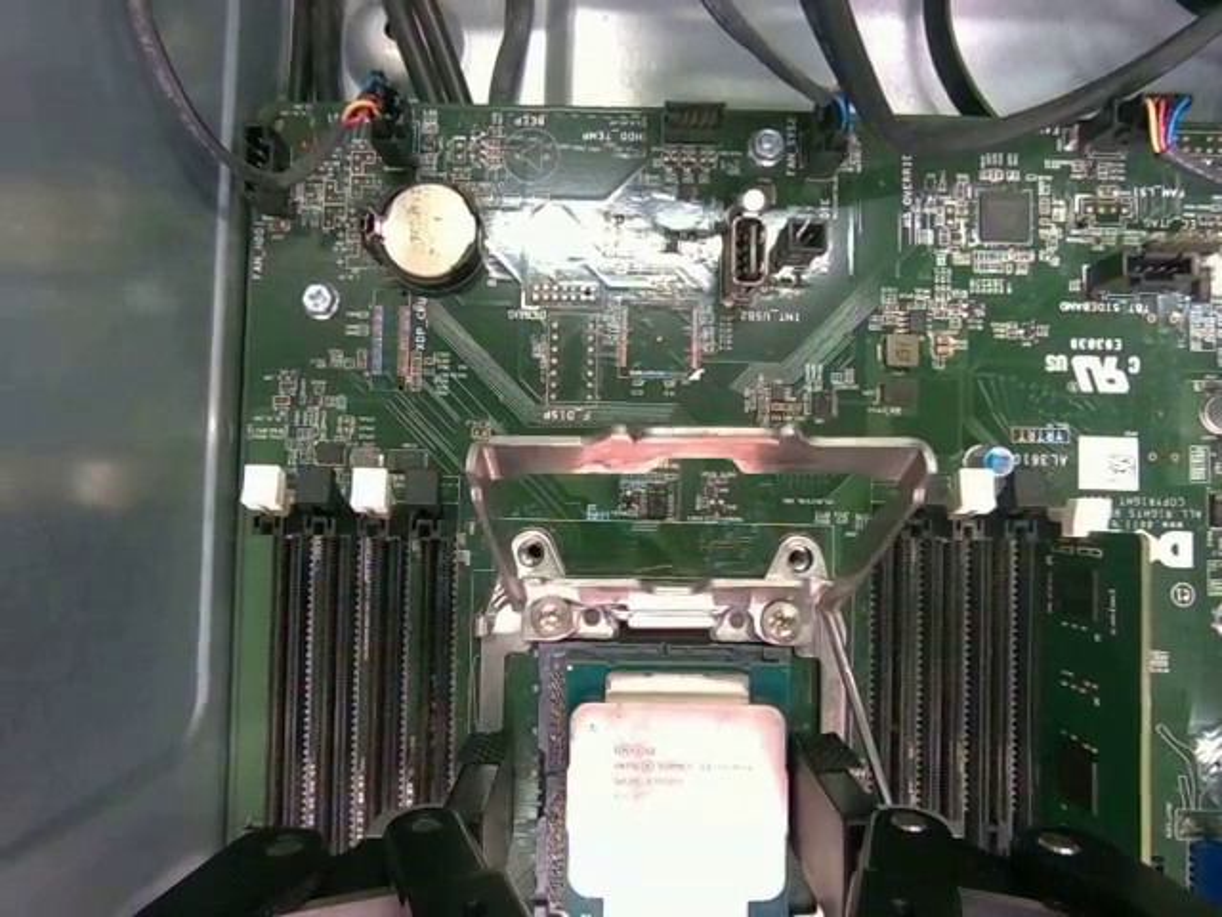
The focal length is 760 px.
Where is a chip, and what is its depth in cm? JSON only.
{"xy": [1003, 211], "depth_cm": 16.3}
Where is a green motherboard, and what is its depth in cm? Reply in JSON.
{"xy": [1012, 300], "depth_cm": 16.2}
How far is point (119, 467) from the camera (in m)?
0.125
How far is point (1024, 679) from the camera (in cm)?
15.5
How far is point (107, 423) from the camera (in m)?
0.122
